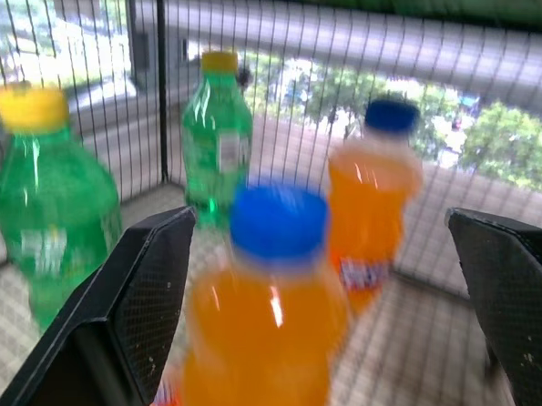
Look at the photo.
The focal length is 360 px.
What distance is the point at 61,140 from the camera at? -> Around 17.5 cm
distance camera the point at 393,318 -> Around 31.5 cm
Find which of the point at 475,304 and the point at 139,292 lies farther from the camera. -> The point at 475,304
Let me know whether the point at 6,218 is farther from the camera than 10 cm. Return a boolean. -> True
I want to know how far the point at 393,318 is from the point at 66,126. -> Around 28.7 cm
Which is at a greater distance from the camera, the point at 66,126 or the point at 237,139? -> The point at 237,139
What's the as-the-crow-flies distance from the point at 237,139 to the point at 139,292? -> Around 26.2 cm
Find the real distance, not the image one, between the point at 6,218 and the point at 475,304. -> Around 19.0 cm
